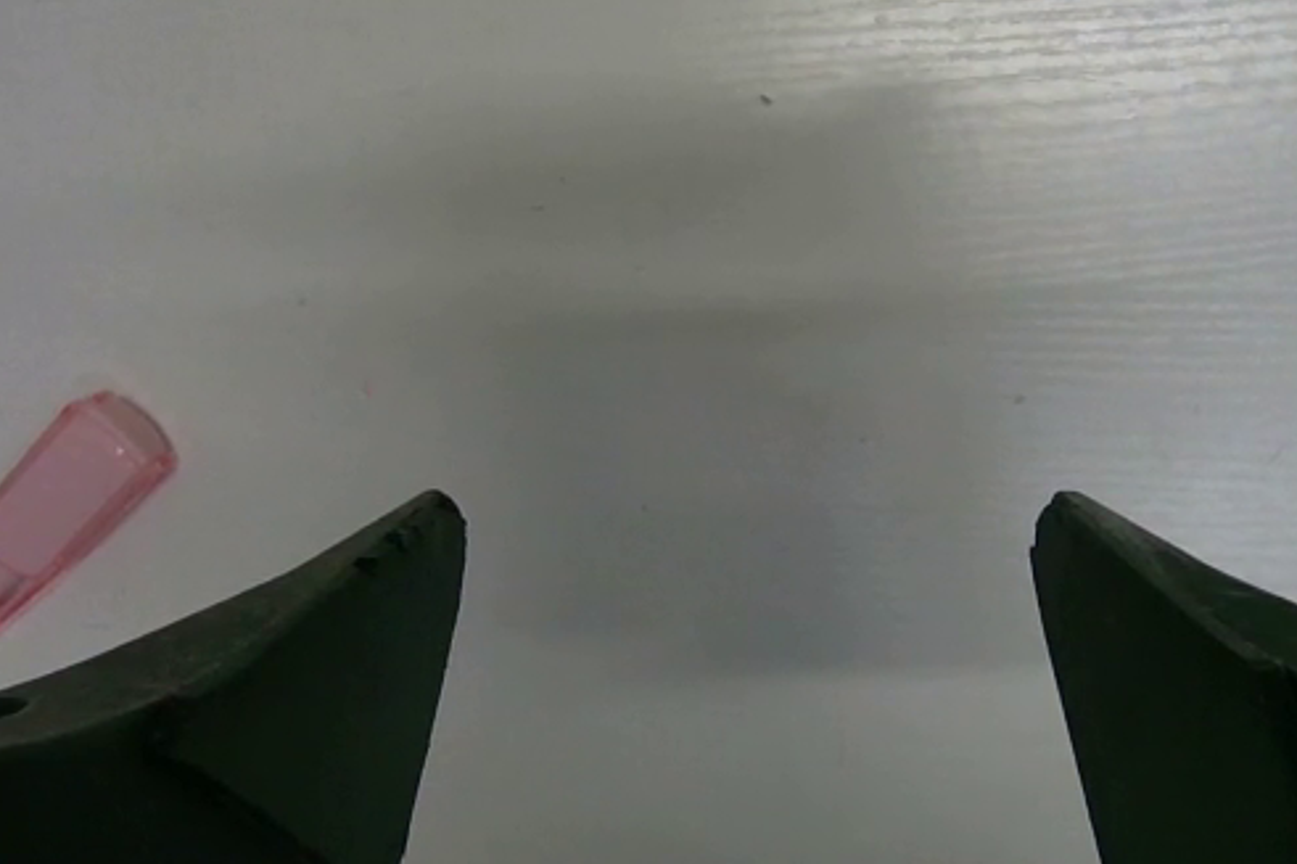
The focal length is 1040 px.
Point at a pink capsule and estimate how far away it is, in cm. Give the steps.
Position in the image: (104, 453)
Edges: (0, 486), (75, 561)
Span in the image = √((75 - 0)² + (561 - 486)²) = 106 px
Actual span ≈ 2.5 cm
Distance from the camera = focal length × actual span / span in the image = 1040 × 2.5 / 106 = 24.5 cm
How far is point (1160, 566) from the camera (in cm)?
10.9
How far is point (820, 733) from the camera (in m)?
0.25
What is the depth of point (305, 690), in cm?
9.6
